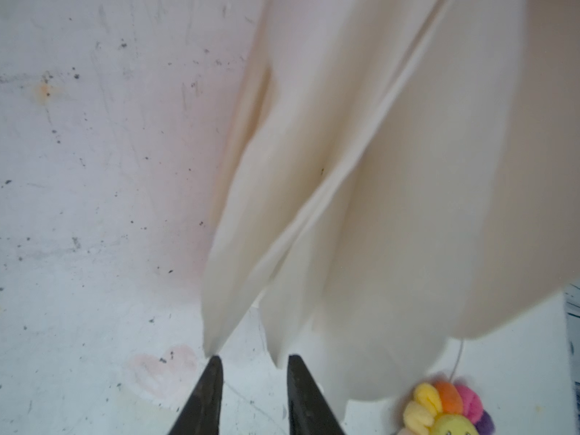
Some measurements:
[request] vertical offset, wrist-cam image, gripper line to the rainbow sunflower toy at 444,410
(in centimetres) Format: JSON Use signs: + is down.
[reply] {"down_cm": 7.5}
[request] How far ahead, along the approach direction, is the rainbow sunflower toy at 444,410 from the gripper fingers (centimetres)? Format: JSON
[reply] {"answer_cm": 2.6}
[request] need to line the fingers up with the rainbow sunflower toy at 444,410, which way, left or right? Format: JSON
[reply] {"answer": "right"}
